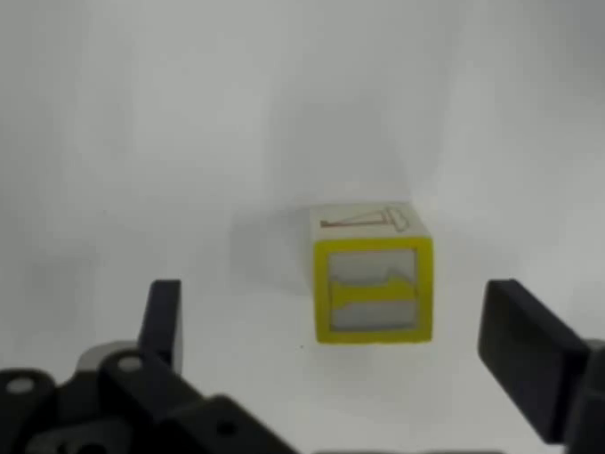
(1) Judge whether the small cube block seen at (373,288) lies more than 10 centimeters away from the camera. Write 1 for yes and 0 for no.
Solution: 1
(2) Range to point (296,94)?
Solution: 18.5 centimeters.
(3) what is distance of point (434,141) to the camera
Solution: 19.0 centimeters.
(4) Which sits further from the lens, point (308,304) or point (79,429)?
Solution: Point (308,304).
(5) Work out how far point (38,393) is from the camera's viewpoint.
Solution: 10.4 centimeters.
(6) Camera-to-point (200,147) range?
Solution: 18.8 centimeters.
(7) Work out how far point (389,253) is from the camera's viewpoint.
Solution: 17.0 centimeters.
